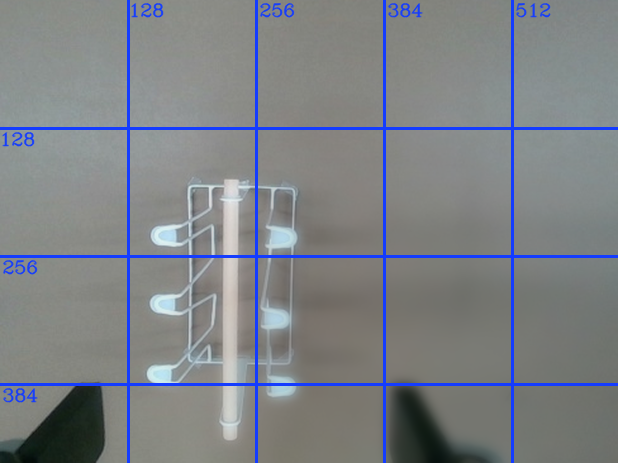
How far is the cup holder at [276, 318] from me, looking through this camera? 0.478 m
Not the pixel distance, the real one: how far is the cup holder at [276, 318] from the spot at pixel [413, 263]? 0.237 m
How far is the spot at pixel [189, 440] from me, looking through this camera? 0.655 m
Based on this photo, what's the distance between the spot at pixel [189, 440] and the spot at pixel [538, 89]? 0.642 m
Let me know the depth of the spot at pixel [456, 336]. 0.660 m
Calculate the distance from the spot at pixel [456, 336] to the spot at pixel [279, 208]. 0.288 m
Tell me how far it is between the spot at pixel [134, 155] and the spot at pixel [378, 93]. 0.311 m
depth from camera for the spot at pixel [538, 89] 0.623 m
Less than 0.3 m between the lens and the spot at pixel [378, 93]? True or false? False
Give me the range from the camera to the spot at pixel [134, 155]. 0.599 m
